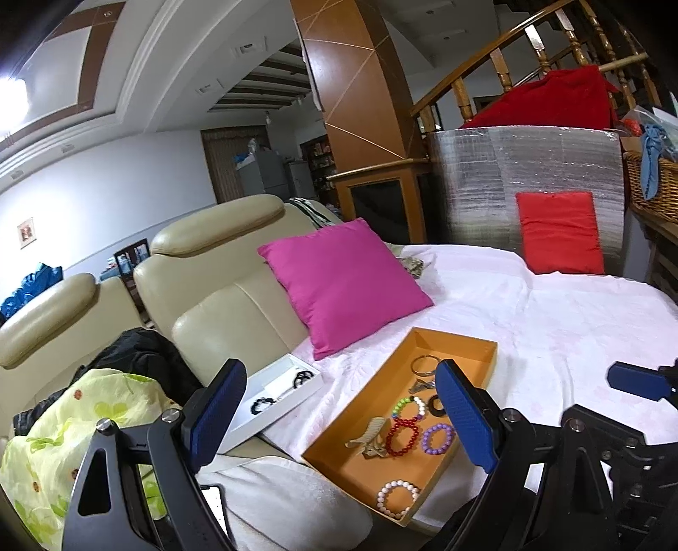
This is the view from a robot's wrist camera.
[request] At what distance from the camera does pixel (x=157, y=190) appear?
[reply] 3.157 metres
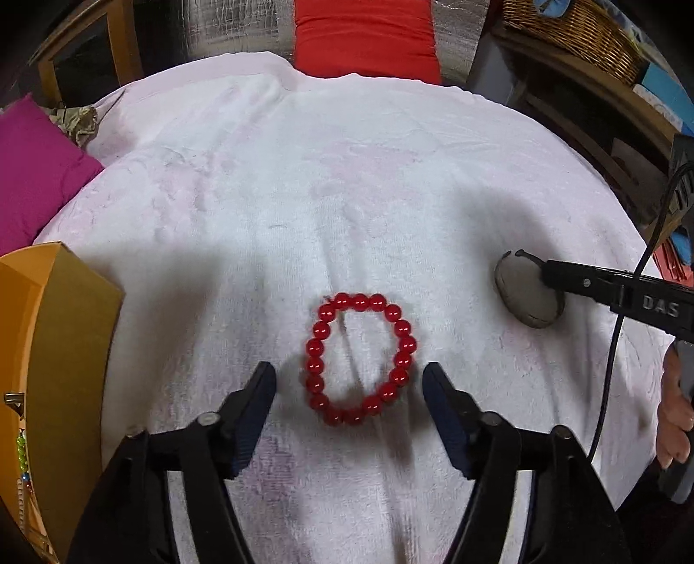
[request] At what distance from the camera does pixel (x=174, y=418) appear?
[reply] 0.107 metres
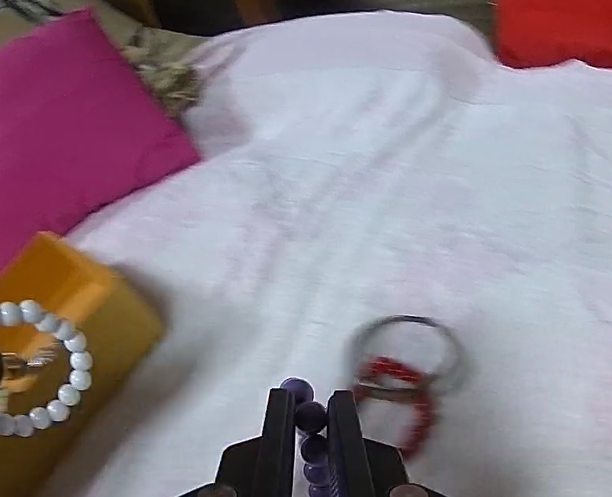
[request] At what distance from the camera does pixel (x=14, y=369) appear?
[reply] 0.373 metres
